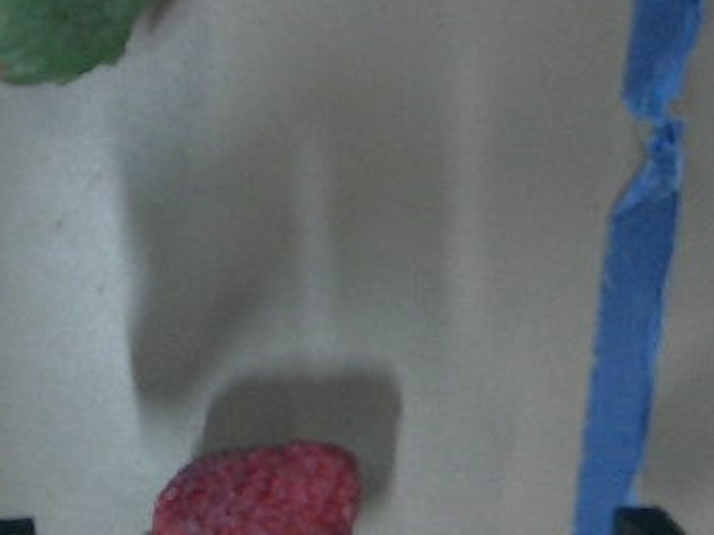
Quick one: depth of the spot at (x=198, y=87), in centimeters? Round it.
14 cm
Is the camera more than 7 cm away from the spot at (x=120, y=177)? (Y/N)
Y
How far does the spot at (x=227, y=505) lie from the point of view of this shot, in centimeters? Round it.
14 cm
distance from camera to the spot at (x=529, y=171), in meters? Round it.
0.14 m
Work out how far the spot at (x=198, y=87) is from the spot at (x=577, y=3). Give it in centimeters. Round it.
6 cm
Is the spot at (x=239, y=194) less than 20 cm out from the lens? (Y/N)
Y
